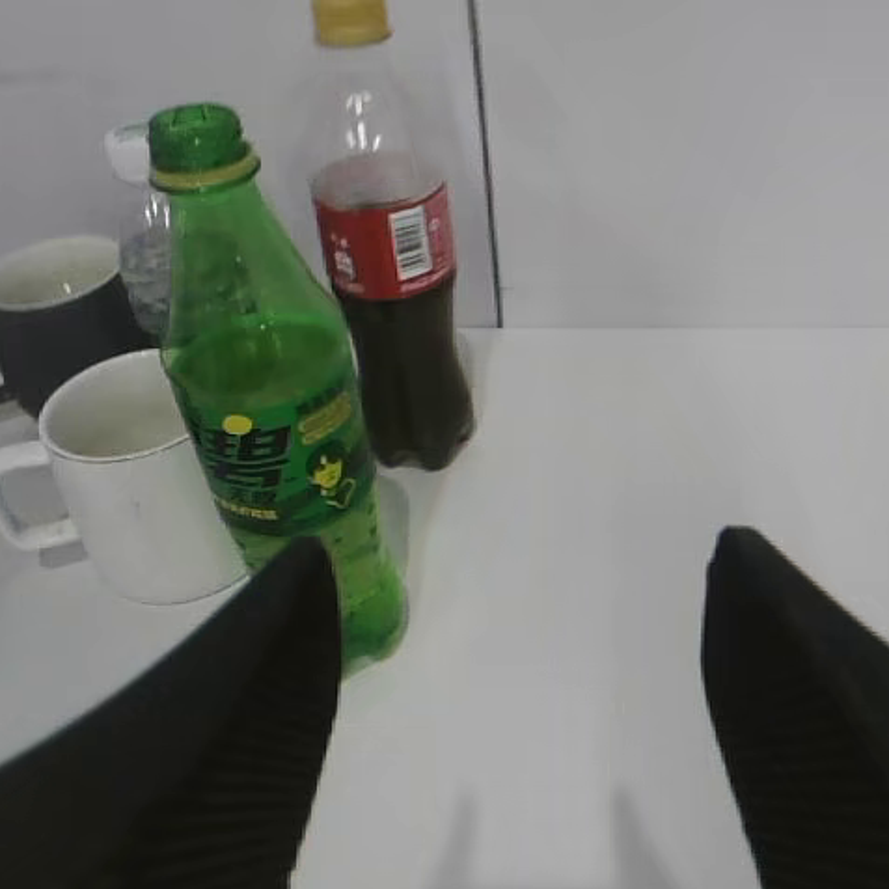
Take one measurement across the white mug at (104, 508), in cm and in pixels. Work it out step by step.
Actual size: about 10.7 cm
Edge pixels: (57, 390), (142, 601)
Size in the image = sqrt((142 - 57)^2 + (601 - 390)^2) = 227 px
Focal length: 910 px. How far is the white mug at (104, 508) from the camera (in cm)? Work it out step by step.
Distance = focal length * actual size / size in the image = 910 * 10.7 / 227 = 42.9 cm
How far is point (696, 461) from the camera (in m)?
0.469
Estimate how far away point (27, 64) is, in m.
0.530
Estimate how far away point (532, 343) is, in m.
0.567
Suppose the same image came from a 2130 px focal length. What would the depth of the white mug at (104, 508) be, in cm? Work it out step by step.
Distance = focal length * actual size / size in the image = 2130 * 10.7 / 227 = 100.4 cm
